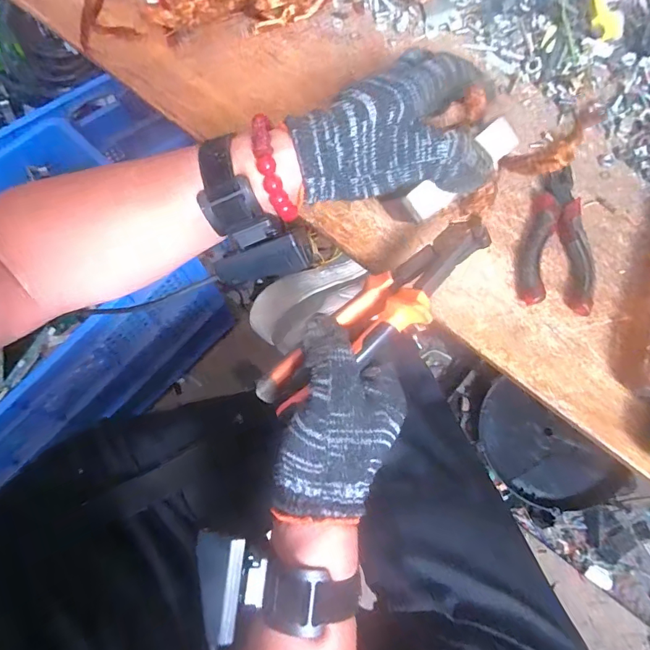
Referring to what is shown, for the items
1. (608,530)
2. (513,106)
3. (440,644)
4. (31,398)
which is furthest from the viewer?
(608,530)

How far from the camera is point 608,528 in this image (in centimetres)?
96.2

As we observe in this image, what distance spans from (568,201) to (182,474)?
16.03 inches

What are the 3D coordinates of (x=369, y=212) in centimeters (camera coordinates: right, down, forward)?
(3.7, -9.4, 36.3)

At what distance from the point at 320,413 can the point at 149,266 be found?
0.537 feet

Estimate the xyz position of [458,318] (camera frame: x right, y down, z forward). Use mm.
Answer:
(104, -5, 337)

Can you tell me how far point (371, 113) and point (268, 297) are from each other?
0.27m

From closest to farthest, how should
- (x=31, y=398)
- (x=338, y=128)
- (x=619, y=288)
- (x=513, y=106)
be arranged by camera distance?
1. (x=338, y=128)
2. (x=619, y=288)
3. (x=513, y=106)
4. (x=31, y=398)

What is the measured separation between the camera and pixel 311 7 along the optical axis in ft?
1.36

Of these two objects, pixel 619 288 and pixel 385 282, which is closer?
pixel 385 282

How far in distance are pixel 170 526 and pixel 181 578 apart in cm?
4.2

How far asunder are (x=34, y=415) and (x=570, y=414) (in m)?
0.73

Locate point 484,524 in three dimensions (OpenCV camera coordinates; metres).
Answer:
(0.129, 0.162, 0.352)

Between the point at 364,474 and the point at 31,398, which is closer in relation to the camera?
the point at 364,474

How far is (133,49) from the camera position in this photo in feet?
1.35

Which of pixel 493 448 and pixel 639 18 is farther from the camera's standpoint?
pixel 493 448

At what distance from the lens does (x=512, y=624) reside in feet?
0.99

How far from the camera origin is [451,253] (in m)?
0.29

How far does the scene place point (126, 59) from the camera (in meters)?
0.41

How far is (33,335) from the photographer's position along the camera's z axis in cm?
77.7

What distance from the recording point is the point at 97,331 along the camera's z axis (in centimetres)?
67.4

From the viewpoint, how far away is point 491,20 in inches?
16.29

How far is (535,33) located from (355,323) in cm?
33.2
